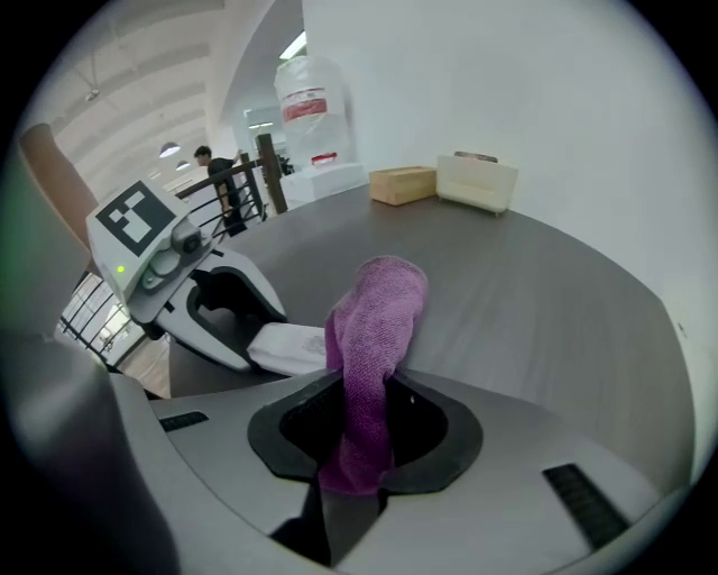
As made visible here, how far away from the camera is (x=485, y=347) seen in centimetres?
13.7

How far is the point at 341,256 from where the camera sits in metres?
0.27

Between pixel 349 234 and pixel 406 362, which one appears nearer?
pixel 406 362

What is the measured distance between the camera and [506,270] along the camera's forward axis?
0.695 ft

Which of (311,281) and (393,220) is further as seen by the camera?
(393,220)

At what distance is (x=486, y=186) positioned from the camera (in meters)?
0.33

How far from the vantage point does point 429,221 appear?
1.134 feet

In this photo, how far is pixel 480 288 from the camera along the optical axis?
193mm

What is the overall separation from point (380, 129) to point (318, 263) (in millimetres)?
659

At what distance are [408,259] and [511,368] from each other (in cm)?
18.8

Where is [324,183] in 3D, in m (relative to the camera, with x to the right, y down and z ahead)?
(-0.149, -0.393, 0.591)

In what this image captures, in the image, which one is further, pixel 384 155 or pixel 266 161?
pixel 266 161

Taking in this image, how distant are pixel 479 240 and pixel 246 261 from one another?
0.37 m

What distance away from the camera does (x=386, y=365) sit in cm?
8.7

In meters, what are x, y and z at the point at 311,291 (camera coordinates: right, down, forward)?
(-0.069, 0.009, 0.219)

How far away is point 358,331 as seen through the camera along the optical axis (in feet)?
0.33

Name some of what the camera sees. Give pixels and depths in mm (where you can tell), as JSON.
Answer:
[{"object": "big water bottle", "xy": [305, 105]}, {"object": "pale box", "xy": [476, 180], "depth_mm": 332}, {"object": "cloth", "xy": [376, 327], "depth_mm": 100}]

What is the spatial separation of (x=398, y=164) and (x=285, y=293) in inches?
25.82
